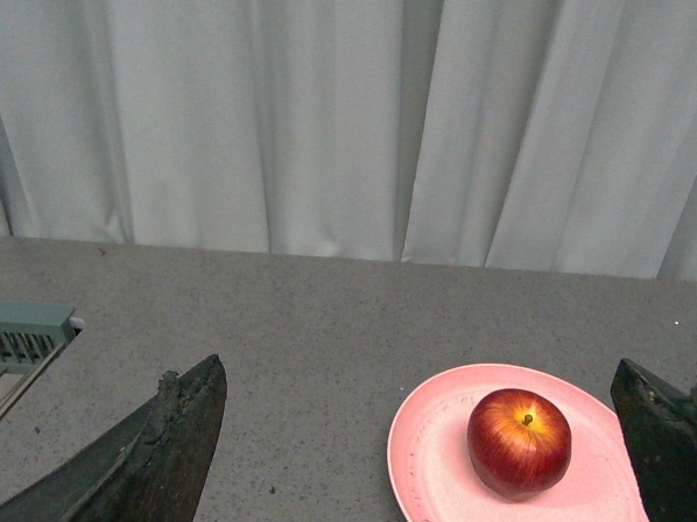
Check whether the plate near column 591, row 517 sits less than 100 mm away from the jaw tips. Return a boolean.
false
Which way and how far, horizontally and vertically, to line the fingers up with the apple? No need to be exact. Reply in plain English.
Slide 99 mm to the right and 202 mm down.
Tool tip moves 80 mm along its heading. Still short of the apple afterwards? Return a boolean.
true
